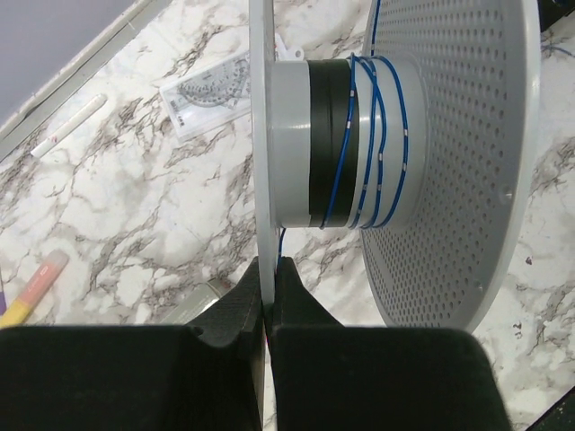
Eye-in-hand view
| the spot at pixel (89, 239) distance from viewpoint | 462 millimetres |
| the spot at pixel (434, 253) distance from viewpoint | 131 millimetres |
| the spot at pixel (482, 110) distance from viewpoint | 99 millimetres |
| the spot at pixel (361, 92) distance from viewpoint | 135 millimetres |
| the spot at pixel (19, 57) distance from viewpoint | 431 millimetres |
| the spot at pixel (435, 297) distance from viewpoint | 132 millimetres |
